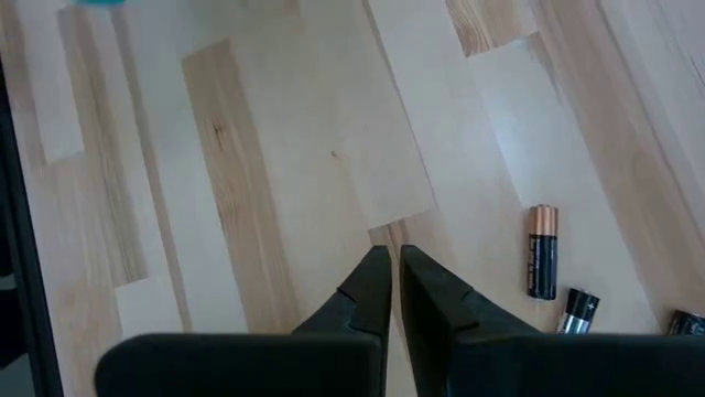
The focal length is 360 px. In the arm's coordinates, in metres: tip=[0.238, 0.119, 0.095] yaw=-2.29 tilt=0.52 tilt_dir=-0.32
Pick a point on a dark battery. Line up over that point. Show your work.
Dark battery: pixel (686, 323)
Where the gripper would land: (413, 254)
Offset right in the picture ≈ 0.133 m
Offset up in the picture ≈ -0.034 m
Picture right, in the arm's axes = (cos(yaw), sin(yaw)) = (cos(-2.29), sin(-2.29)) = (-0.659, -0.752)
Picture up, in the arm's axes = (-sin(yaw), cos(yaw)) = (0.752, -0.659)
Move = offset right × picture right + offset up × picture up = 0.133 × (-0.659, -0.752) + (-0.034) × (0.752, -0.659) = (-0.113, -0.078) m
Goal = tip + move = (0.238, 0.119) + (-0.113, -0.078) = (0.125, 0.041) m
Distance to move = √((-0.113)² + (-0.078)²) = 0.137 m
Lined up before the move (within 0.02 m)? 0.137 ≥ 0.02, so no
